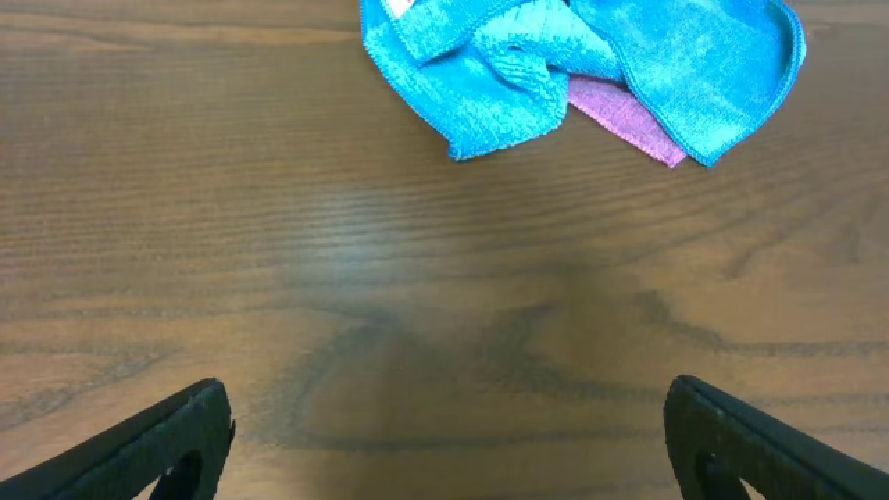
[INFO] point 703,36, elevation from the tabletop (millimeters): 28
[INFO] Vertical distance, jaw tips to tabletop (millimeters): 88
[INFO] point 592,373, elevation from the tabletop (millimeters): 0
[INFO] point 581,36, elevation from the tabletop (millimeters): 34
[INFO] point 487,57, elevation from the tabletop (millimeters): 21
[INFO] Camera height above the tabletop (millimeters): 187
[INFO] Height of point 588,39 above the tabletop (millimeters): 33
